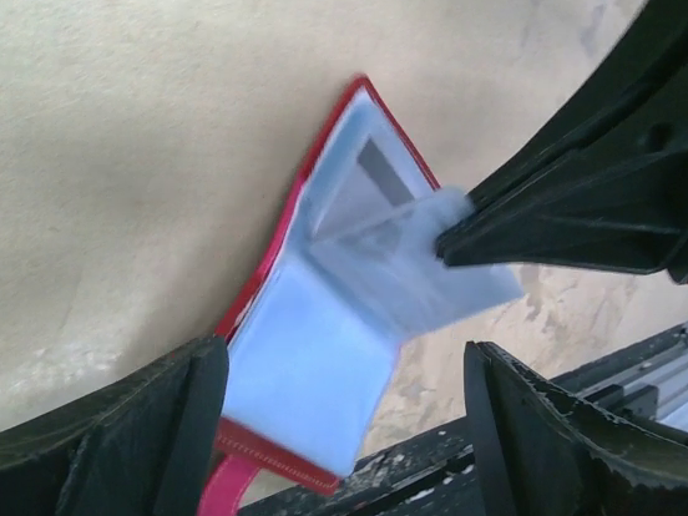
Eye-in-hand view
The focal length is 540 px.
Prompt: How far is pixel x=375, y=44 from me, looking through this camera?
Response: About 24.2 centimeters

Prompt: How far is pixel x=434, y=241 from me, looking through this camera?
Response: About 19.8 centimeters

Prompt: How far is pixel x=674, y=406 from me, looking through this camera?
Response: About 59.5 centimeters

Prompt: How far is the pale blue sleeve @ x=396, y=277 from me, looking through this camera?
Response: About 21.4 centimeters

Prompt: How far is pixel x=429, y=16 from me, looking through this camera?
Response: About 26.2 centimeters

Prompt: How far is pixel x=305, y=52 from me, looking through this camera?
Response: About 21.9 centimeters

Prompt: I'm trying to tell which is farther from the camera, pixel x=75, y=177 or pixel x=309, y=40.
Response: Pixel x=309, y=40

